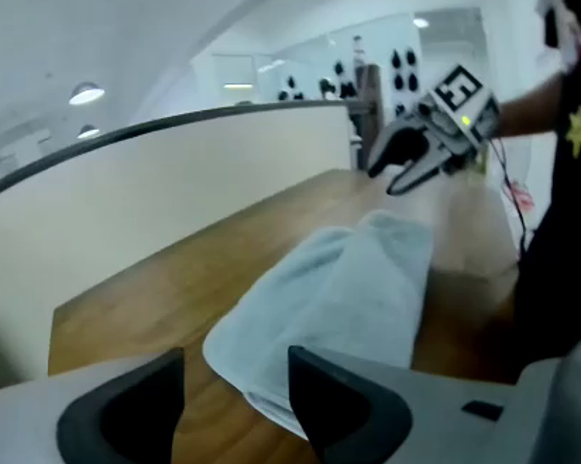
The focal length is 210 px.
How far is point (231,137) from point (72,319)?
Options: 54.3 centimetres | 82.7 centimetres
54.3 centimetres
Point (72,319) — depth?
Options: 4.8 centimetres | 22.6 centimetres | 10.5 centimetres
22.6 centimetres
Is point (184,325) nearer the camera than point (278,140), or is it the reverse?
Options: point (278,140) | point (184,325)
point (184,325)
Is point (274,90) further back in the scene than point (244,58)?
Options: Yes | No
Yes
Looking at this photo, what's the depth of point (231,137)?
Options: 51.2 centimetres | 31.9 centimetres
51.2 centimetres
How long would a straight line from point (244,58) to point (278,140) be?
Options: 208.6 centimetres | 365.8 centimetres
365.8 centimetres
